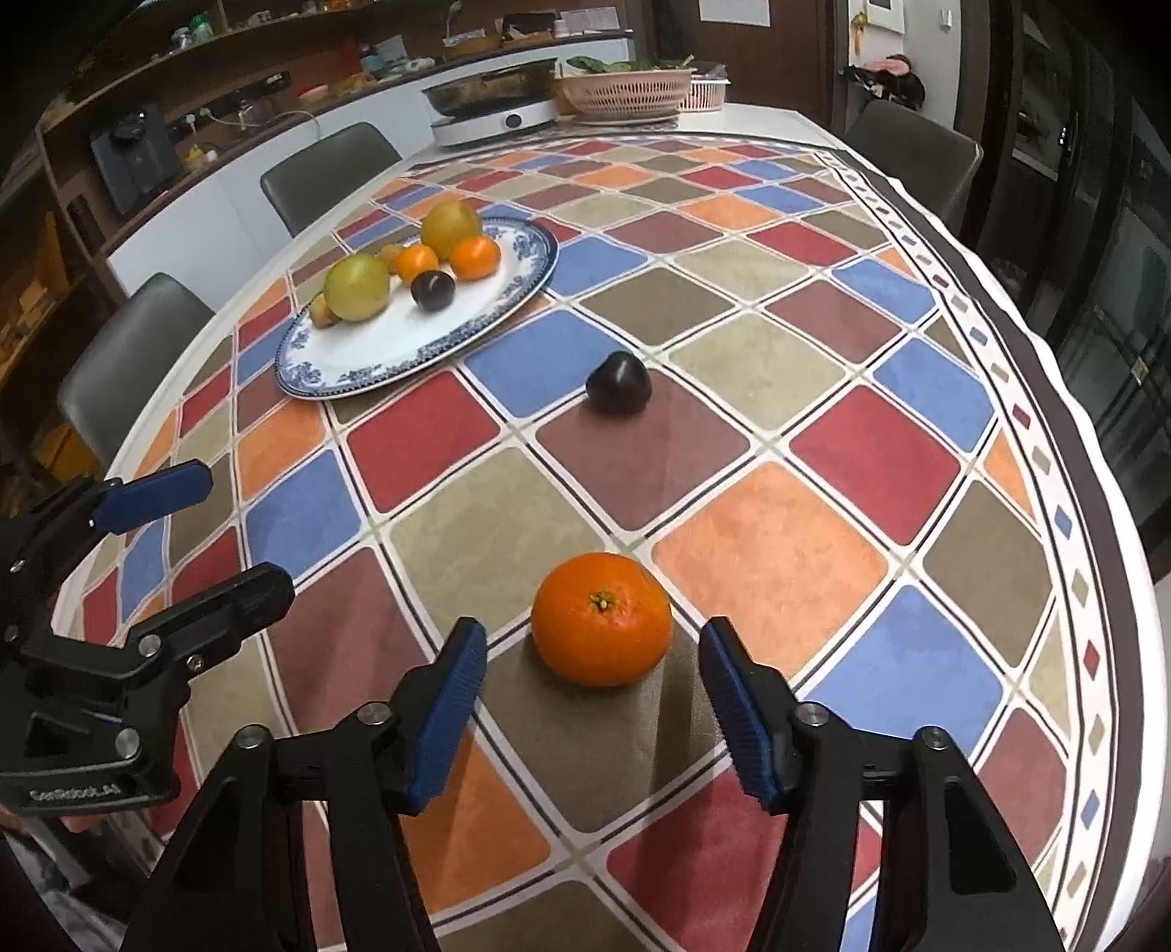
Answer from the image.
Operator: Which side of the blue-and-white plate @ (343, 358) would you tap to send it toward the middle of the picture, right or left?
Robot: left
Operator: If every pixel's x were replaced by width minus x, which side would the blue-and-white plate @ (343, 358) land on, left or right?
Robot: right
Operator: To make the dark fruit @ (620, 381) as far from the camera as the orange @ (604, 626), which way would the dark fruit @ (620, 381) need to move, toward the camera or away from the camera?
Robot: toward the camera
